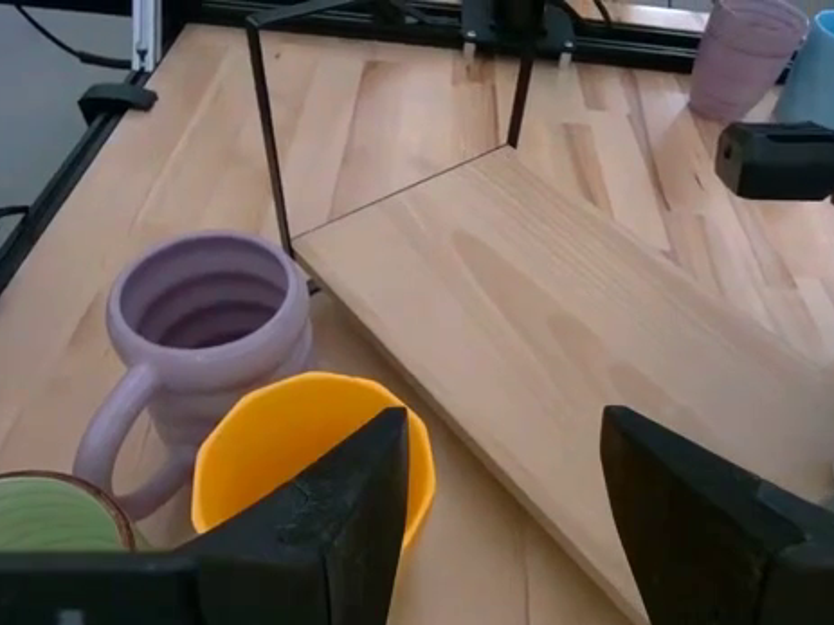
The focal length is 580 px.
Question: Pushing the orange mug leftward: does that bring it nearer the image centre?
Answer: no

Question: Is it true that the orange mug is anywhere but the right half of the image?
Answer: yes

